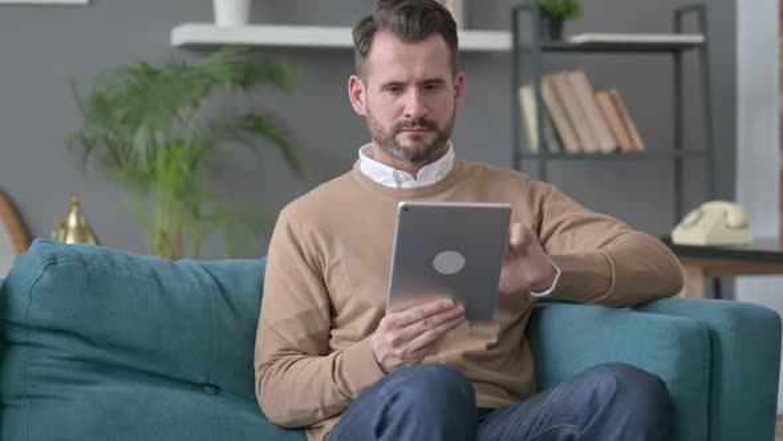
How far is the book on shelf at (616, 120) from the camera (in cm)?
414.5
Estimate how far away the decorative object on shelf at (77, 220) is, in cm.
321.9
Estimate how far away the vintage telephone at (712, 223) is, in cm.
356.2
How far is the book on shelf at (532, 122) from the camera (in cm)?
415.2
